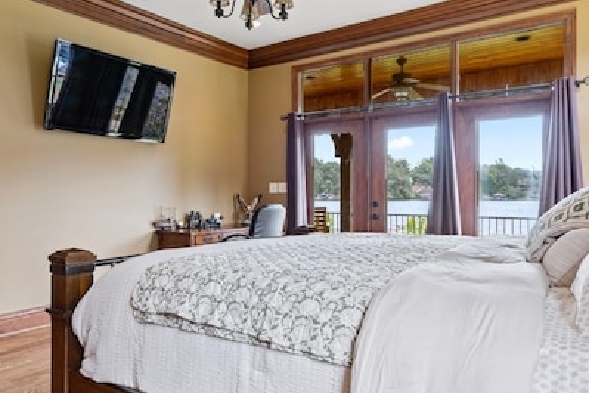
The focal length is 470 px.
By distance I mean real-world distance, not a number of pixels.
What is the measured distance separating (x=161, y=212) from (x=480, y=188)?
9.96 feet

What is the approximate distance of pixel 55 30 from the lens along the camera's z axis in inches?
149

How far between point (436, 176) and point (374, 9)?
1.65 meters

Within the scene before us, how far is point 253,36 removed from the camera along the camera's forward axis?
5.13 m

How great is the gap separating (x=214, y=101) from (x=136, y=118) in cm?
120

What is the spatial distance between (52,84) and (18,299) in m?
1.70

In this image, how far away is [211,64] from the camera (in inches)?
208

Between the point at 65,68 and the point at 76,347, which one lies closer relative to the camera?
the point at 76,347

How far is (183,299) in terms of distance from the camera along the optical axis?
1.51 metres

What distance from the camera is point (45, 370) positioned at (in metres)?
2.82

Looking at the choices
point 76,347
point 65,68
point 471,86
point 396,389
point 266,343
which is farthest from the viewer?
point 471,86

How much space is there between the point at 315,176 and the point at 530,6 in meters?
2.54

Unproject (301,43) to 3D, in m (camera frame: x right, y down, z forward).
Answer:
(0.07, -1.69, 5.20)

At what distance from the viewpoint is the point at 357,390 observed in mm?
1131

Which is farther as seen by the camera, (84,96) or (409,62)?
(409,62)

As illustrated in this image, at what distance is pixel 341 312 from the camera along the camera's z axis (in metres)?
1.24

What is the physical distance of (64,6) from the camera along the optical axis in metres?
3.82

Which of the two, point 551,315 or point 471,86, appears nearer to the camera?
point 551,315

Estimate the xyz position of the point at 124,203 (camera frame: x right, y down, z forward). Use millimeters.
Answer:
(-1601, 61, 4339)

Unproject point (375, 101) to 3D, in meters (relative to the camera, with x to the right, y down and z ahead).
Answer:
(0.83, -0.98, 4.90)

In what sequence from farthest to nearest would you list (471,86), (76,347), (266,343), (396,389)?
(471,86), (76,347), (266,343), (396,389)

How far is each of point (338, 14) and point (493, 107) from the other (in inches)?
65.1

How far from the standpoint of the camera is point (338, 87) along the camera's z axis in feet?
16.9
